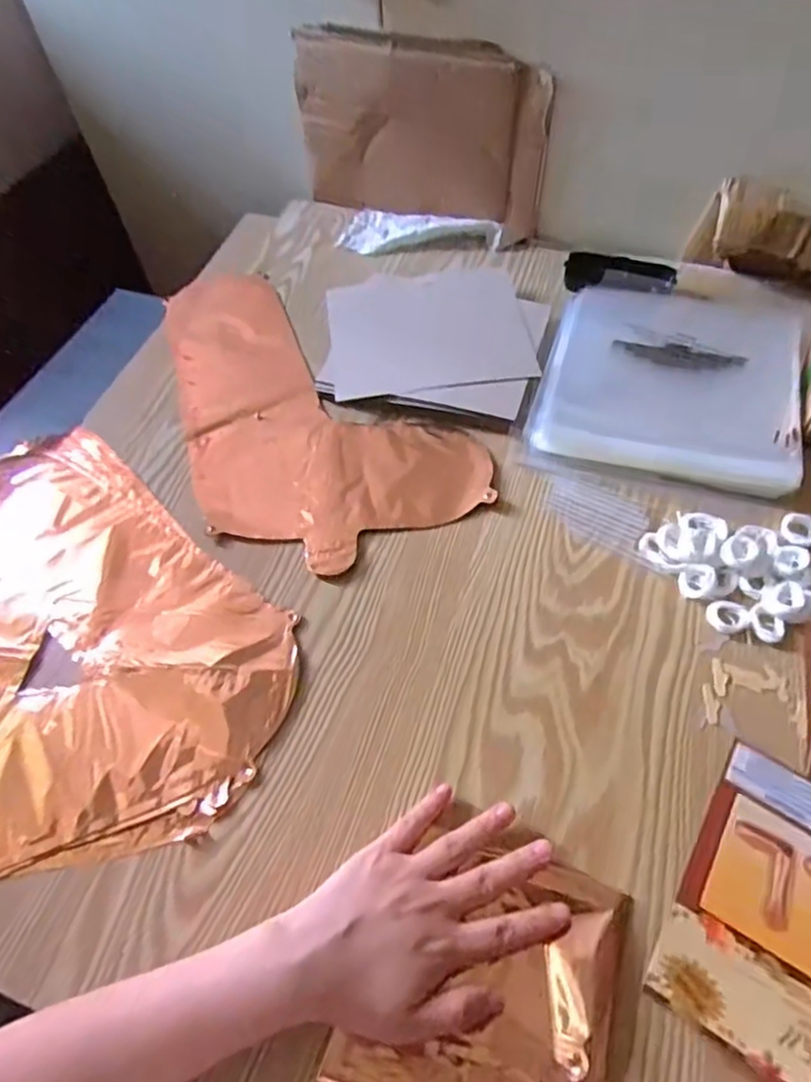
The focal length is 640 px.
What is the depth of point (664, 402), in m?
0.56
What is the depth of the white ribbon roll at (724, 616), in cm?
45.5
